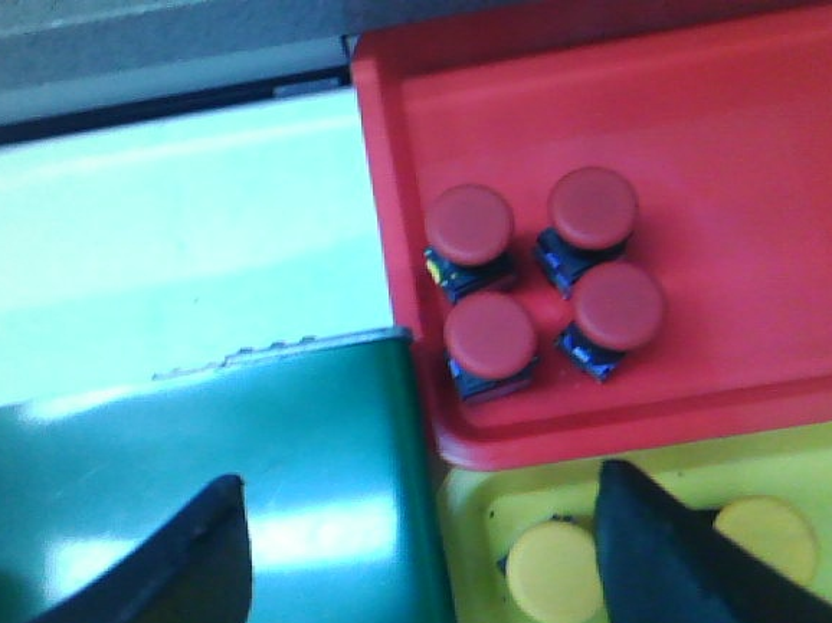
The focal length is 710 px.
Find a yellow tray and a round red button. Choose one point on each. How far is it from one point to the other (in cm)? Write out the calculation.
Yellow tray: at (821, 468), depth ≈ 33.9 cm
Round red button: at (488, 334), depth ≈ 29.0 cm
Difference across the image ≈ 17.4 cm
Depth difference = 33.9 - 29.0 = 4.9 cm
Straight-line distance = √(difference across the image² + depth difference²) = √(17.4² + 4.9²) = 18.1 cm
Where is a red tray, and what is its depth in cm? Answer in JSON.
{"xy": [742, 128], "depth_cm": 38.7}
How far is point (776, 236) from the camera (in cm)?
37.0
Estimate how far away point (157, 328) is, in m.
0.386
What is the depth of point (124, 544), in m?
0.287
